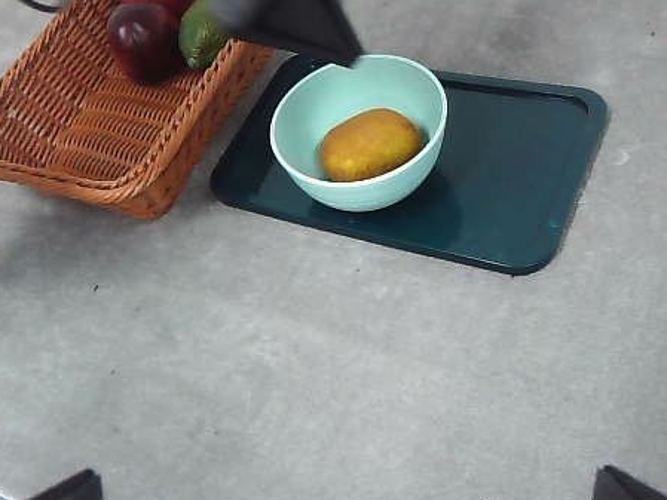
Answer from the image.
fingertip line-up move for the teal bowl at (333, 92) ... Left 0.010 meters and up 0.056 meters
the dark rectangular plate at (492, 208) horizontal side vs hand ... Right
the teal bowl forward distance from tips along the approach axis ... 0.407 meters
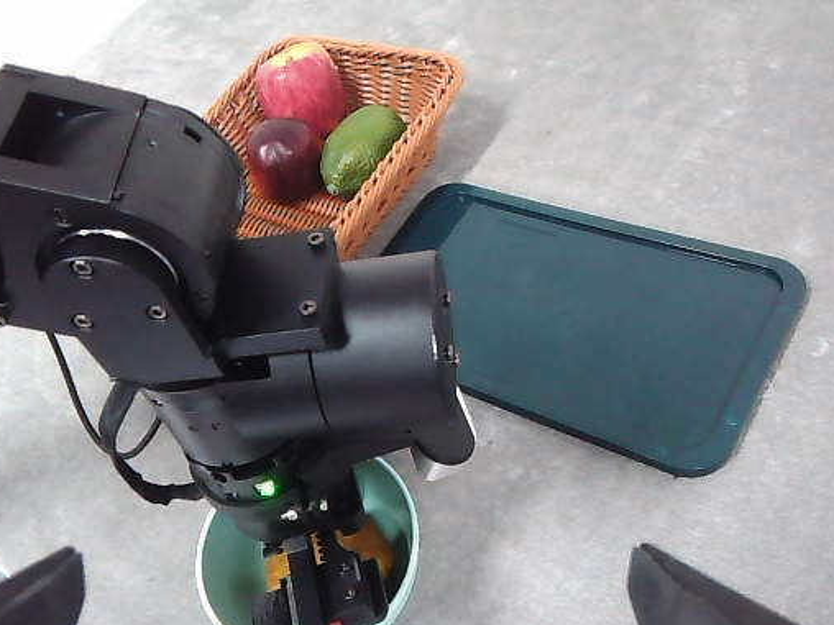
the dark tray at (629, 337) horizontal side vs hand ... Right
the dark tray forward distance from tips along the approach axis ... 0.336 meters
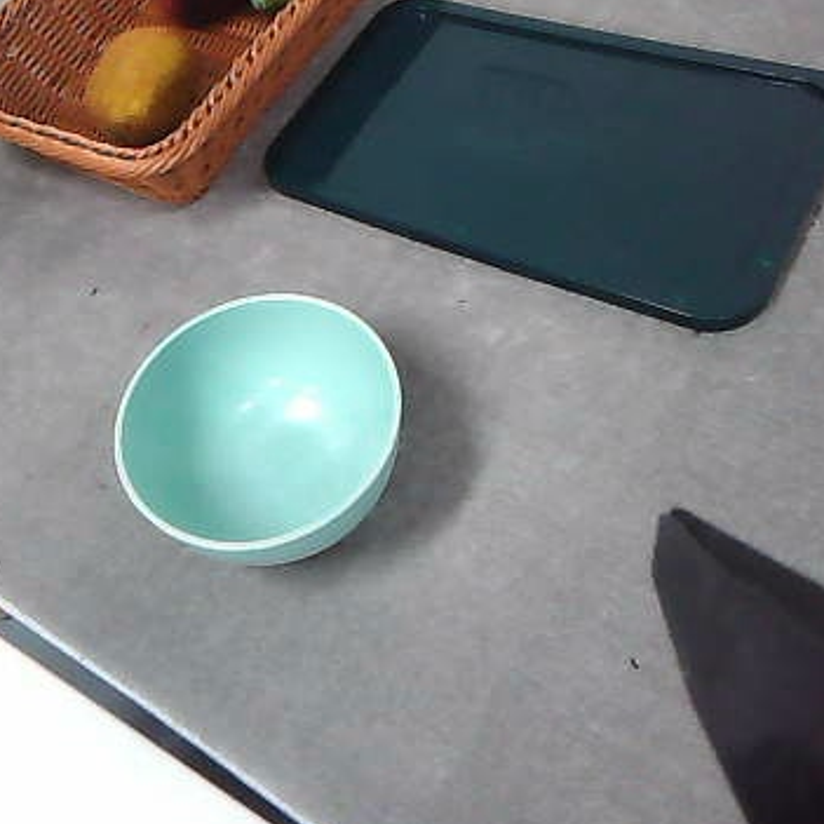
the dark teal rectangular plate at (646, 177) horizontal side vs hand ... Right
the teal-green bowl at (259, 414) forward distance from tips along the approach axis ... 0.327 meters
